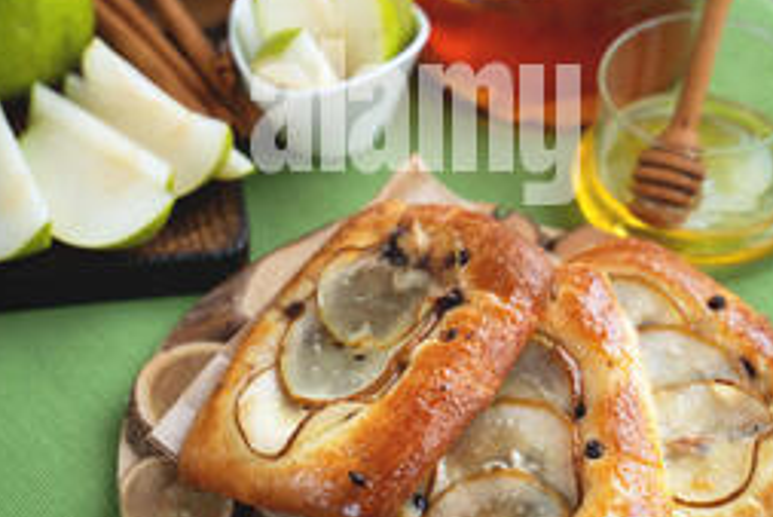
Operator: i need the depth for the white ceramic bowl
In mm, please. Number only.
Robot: 913
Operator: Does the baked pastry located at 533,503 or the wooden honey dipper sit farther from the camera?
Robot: wooden honey dipper
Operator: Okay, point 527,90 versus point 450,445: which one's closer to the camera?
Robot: point 450,445
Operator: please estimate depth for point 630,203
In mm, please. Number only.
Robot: 901
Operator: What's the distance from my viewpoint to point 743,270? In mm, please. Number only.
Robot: 897
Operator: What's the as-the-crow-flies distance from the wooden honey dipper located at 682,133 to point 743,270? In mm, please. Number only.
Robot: 54
